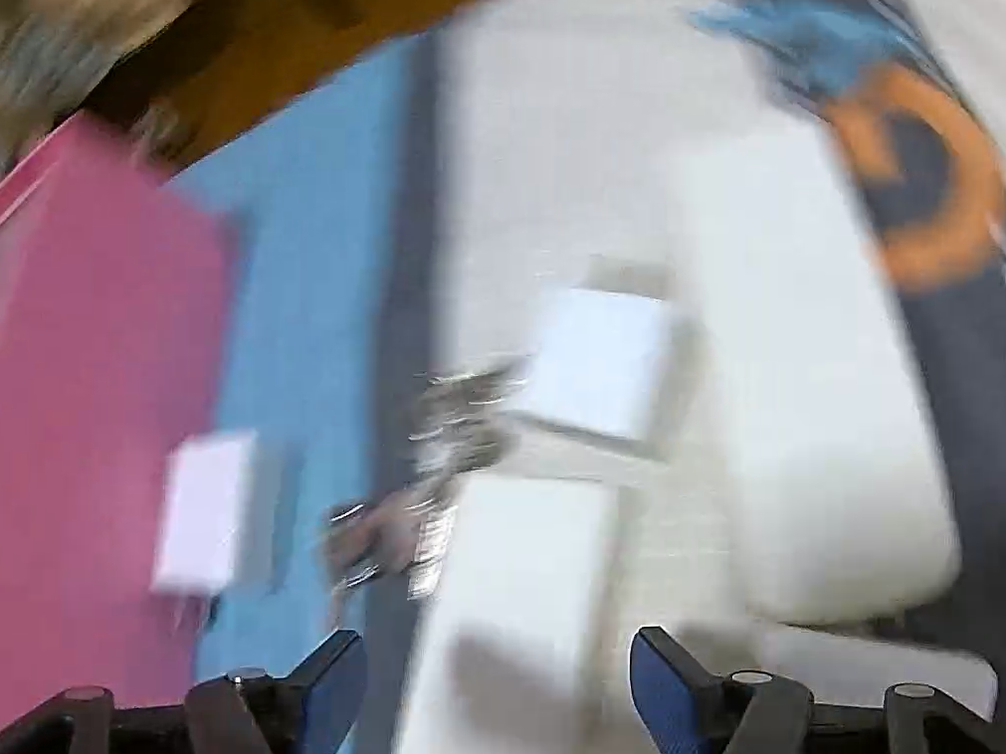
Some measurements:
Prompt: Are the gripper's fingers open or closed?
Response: Open, spread apart

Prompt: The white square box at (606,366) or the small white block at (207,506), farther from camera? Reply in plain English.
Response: the small white block

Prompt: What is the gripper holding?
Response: It does not appear to be holding anything.

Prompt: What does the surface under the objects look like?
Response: It is a surface with blue, dark and whitish bands and an orange shape on the right.

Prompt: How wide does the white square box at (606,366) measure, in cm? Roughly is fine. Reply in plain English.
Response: About 4 centimetres across.

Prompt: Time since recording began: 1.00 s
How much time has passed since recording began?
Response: 1.00 s has passed since recording began.

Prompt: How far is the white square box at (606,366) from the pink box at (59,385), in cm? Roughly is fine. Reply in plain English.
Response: That's roughly 20 centimetres.

